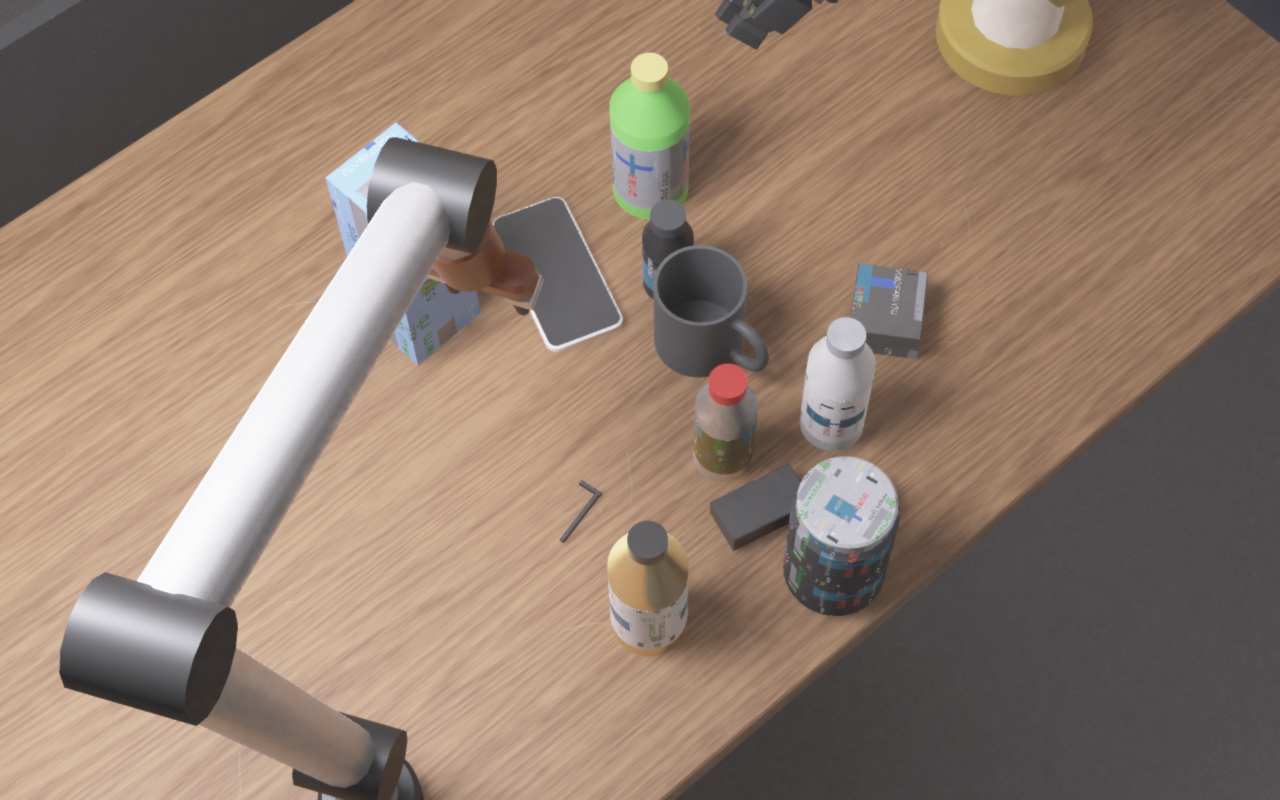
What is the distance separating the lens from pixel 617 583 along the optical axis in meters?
1.415

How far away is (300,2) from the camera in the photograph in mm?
1770

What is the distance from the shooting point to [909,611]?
98.05 inches

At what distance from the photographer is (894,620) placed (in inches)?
97.83

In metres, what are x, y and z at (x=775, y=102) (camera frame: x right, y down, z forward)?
(0.125, -0.274, 1.762)

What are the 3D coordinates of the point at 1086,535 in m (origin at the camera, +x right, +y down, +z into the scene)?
(0.593, 0.180, 2.538)

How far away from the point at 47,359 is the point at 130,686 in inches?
32.34

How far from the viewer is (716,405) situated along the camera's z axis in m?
1.488

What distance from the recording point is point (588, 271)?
5.477 feet

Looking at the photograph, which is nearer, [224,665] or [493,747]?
[224,665]

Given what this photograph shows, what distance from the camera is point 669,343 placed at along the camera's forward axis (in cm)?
159.5

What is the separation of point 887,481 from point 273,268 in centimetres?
59.5

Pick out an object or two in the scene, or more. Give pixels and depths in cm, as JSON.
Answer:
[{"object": "jar", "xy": [840, 536], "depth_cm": 141.0}]

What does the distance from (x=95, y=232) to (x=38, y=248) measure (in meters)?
0.051

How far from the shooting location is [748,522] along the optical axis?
5.055ft

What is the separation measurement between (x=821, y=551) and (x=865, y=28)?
1.977ft

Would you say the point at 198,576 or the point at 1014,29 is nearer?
the point at 198,576
